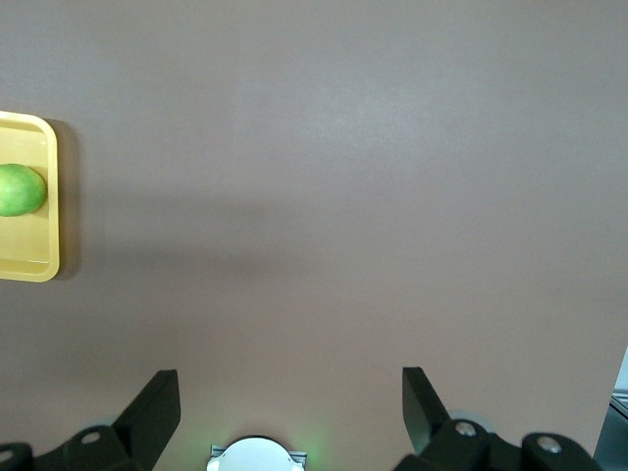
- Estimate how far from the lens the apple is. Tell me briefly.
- The apple appears at a camera distance of 55.0 cm.
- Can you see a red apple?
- No
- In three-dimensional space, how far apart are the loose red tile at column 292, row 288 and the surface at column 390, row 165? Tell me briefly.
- I'd need a view that shows the loose red tile, and this one doesn't.
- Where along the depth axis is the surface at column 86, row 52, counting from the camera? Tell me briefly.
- The camera sees the surface at column 86, row 52 at a depth of 57.1 cm.
